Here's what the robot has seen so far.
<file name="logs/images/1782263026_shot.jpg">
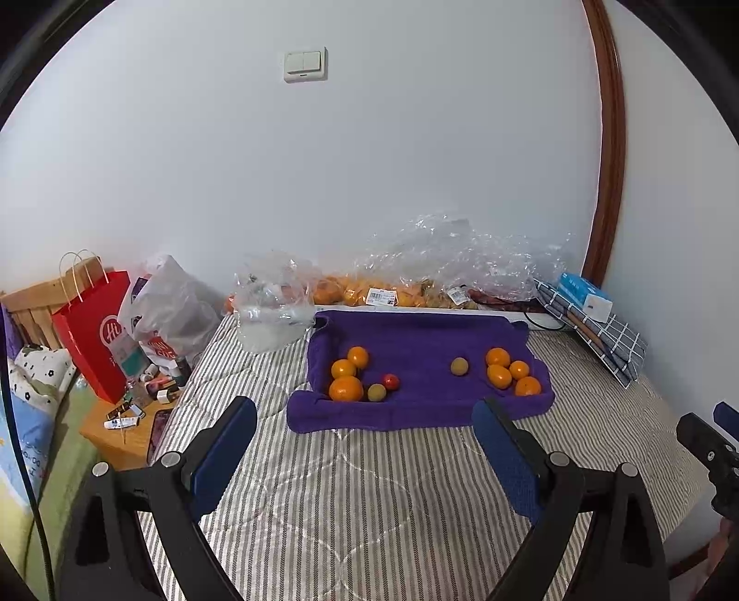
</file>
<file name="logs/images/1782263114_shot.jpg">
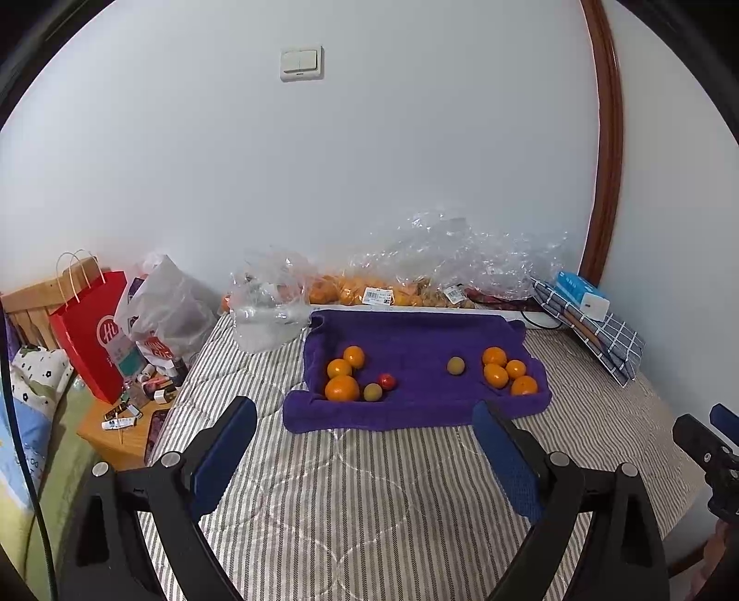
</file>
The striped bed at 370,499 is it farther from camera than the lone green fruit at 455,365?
Nope
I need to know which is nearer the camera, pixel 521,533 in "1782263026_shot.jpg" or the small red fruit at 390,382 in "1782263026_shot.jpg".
Pixel 521,533 in "1782263026_shot.jpg", by the look of it.
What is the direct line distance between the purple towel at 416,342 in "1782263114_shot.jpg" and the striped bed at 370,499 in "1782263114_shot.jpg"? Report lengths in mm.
Around 279 mm.
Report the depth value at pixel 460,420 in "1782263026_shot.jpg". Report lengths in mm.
I'd estimate 333 mm.
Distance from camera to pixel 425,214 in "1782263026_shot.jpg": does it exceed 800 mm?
Nope
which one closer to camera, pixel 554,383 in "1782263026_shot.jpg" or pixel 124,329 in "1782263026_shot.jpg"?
Pixel 554,383 in "1782263026_shot.jpg" is closer.
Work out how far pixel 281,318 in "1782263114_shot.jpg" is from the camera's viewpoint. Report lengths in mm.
The depth is 431 mm.
